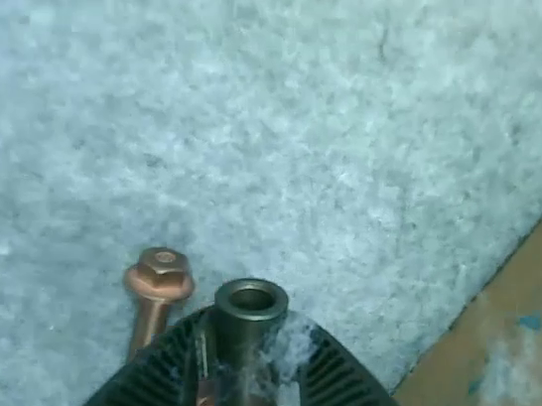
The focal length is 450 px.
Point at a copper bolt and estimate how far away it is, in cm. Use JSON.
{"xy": [156, 288], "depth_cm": 12.6}
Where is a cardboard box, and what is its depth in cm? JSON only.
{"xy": [524, 329], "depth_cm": 11.8}
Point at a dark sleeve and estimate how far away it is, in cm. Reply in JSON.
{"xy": [245, 346], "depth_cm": 10.6}
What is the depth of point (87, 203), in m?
0.14
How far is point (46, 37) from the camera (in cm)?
12.2
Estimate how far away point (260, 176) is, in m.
0.13
